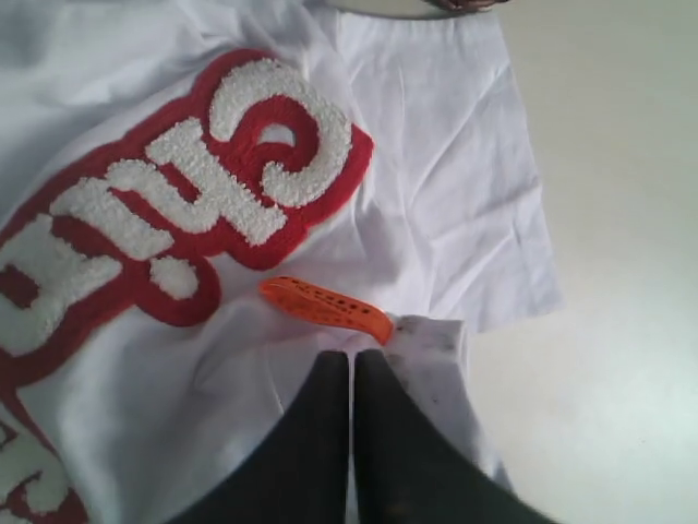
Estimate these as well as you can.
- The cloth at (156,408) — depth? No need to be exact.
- about 8 in
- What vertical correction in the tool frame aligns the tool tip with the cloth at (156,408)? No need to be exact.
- down by 2 in
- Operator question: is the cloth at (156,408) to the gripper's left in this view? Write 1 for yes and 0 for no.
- 1
